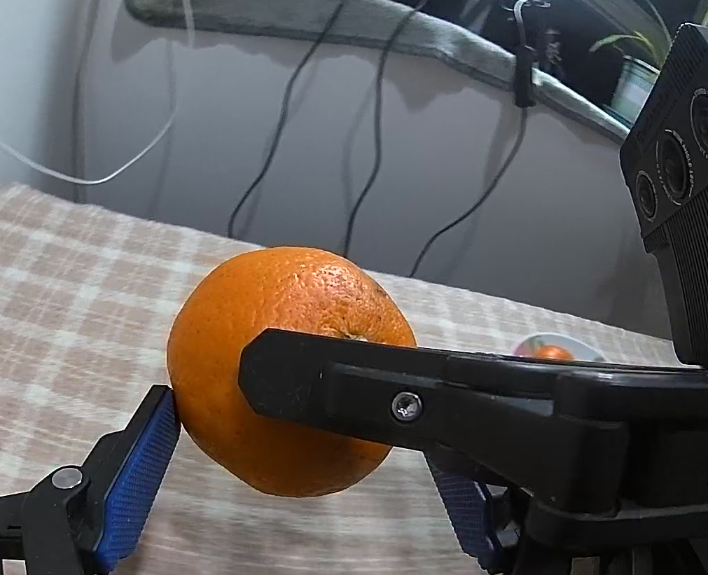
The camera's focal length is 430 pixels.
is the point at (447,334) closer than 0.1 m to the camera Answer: no
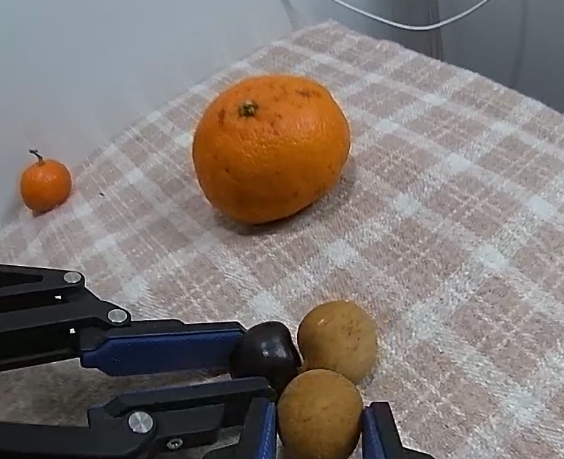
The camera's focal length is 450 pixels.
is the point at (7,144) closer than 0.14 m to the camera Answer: no
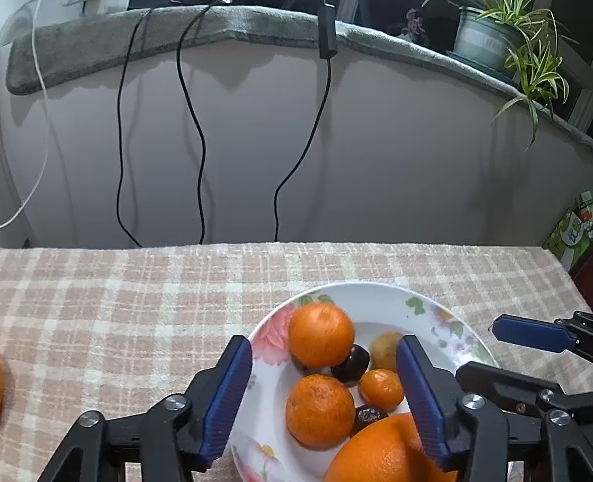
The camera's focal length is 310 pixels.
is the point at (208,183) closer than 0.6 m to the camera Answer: yes
